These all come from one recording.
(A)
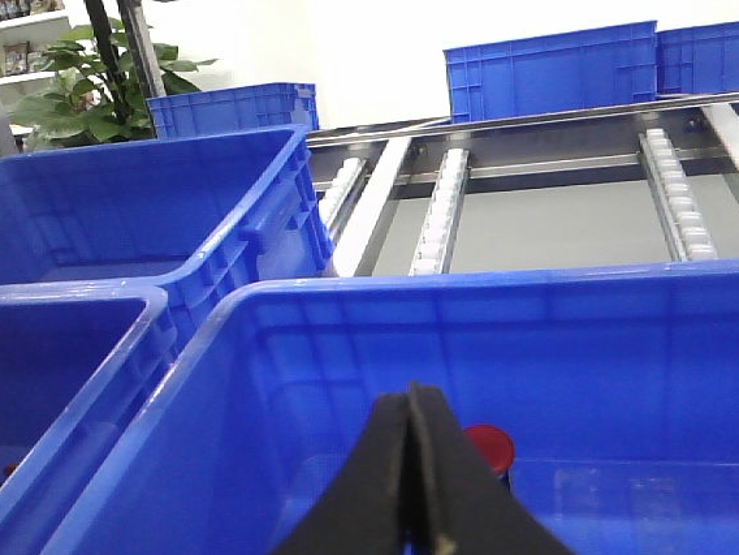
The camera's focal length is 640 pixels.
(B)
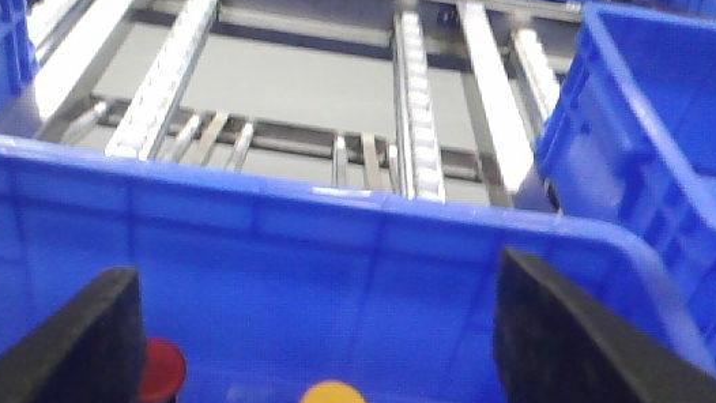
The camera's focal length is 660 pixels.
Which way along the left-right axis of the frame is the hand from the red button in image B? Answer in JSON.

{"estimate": "right"}

